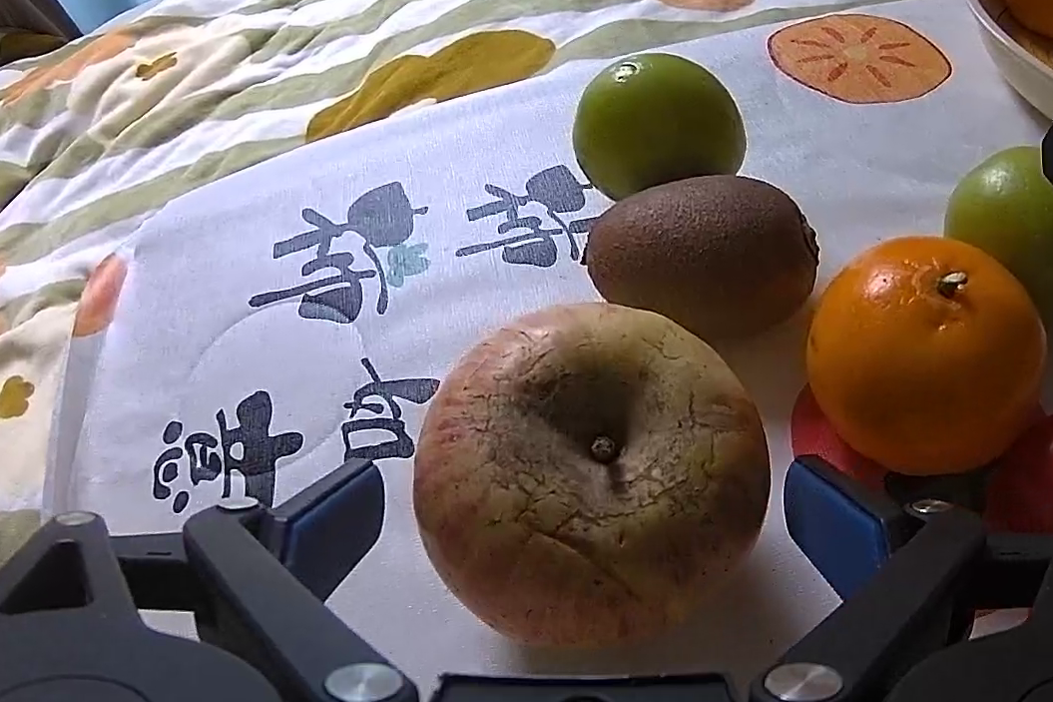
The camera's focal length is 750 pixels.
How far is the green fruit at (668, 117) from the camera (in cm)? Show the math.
Actual size ≈ 5.6 cm
Edge pixels: (571, 140), (736, 102)
Size in pixels = sqrt((736 - 571)^2 + (140 - 102)^2) = 169 px
Distance from the camera = focal length * actual size / size in pixels = 750 * 5.6 / 169 = 24.9 cm
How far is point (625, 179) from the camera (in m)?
0.231
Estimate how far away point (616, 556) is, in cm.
11.5
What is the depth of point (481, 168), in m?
0.290
